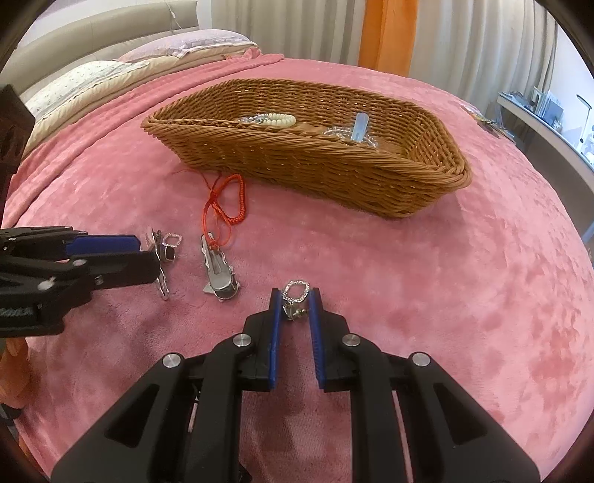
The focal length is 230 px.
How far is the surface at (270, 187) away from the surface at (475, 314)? approx 18.4 cm
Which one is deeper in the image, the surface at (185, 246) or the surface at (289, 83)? That's the surface at (289, 83).
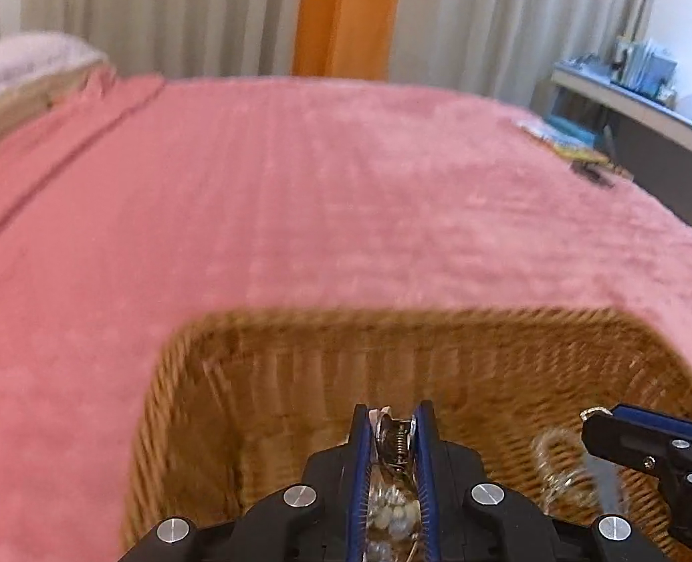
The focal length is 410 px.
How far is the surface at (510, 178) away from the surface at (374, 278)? approx 35.2 cm
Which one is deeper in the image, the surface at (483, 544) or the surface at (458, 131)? That's the surface at (458, 131).
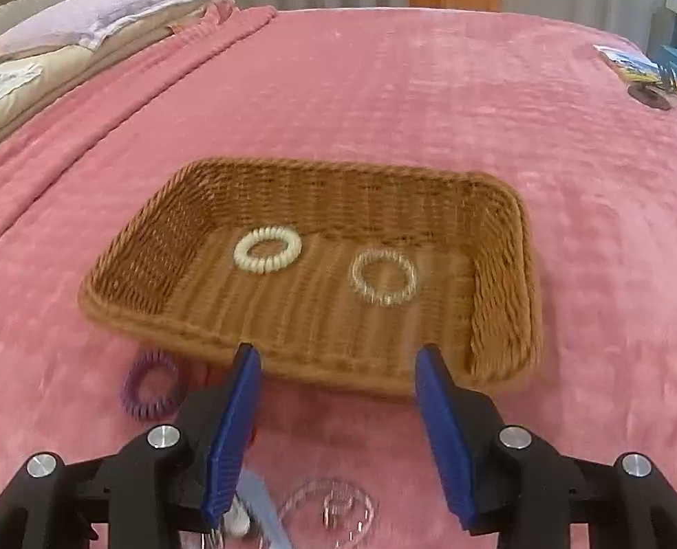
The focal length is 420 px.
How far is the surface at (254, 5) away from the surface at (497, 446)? approx 217.5 cm
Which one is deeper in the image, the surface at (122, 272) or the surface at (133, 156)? That's the surface at (133, 156).
